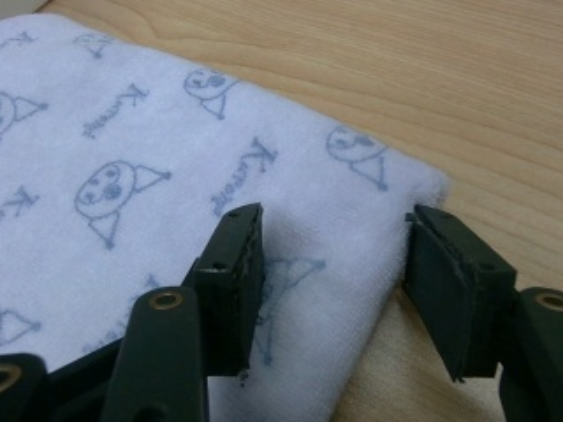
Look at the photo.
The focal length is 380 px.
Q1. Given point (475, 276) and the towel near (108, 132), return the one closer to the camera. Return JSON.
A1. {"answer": "point (475, 276)"}

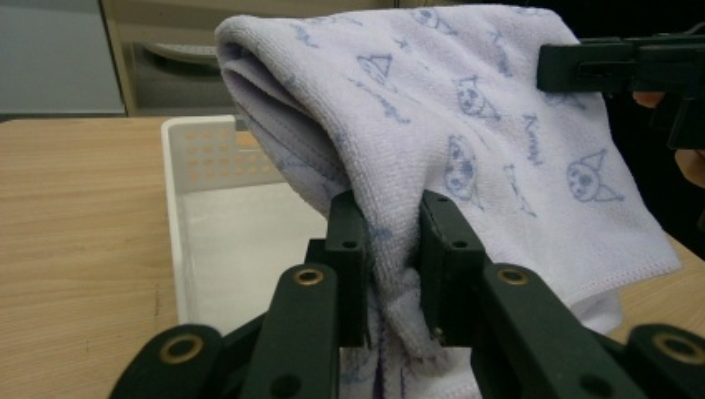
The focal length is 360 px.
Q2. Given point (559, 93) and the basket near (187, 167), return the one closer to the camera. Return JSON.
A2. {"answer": "point (559, 93)"}

